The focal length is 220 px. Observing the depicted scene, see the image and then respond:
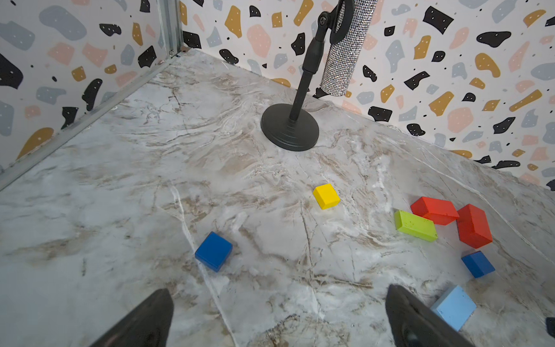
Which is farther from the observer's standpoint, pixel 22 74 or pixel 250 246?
pixel 22 74

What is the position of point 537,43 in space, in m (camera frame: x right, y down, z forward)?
(0.474, -0.222, 0.395)

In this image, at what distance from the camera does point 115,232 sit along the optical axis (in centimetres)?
24.4

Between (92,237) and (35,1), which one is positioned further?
(35,1)

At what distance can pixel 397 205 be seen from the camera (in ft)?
1.227

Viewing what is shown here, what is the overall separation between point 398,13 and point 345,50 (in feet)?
0.785

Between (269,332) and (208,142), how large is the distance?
0.861 ft

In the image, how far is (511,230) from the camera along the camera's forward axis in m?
0.407

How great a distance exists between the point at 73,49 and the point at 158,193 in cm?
26.4

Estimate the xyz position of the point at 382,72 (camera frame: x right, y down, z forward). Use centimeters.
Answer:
(23.6, -21.1, 48.8)

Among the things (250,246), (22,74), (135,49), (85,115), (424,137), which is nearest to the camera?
(250,246)

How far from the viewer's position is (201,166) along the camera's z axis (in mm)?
324

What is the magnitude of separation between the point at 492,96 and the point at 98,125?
74.4 cm

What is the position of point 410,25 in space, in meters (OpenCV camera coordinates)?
(0.258, -0.267, 0.423)

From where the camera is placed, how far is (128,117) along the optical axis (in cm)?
34.7

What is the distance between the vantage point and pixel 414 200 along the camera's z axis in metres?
0.390

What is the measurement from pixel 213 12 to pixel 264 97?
211mm

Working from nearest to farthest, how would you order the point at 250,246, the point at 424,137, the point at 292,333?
the point at 292,333, the point at 250,246, the point at 424,137

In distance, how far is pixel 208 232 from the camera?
10.52 inches

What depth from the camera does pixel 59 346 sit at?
181 millimetres

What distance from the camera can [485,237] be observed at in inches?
13.25

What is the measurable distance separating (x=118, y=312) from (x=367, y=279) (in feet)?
0.907

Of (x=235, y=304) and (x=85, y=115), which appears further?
(x=85, y=115)
